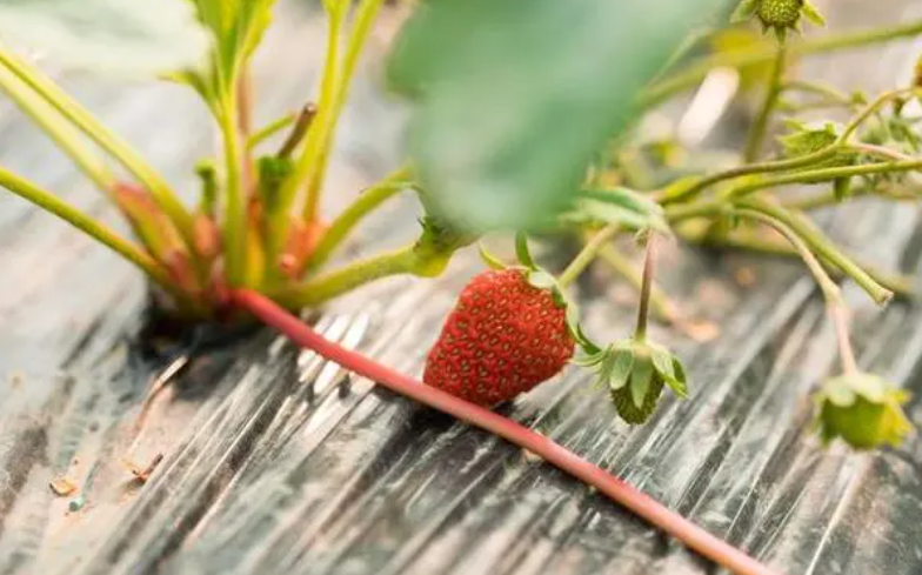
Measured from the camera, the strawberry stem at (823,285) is 0.433 m away.
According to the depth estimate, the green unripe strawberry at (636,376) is 0.441 m from the camera.
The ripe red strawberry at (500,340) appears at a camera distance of 0.453 m.
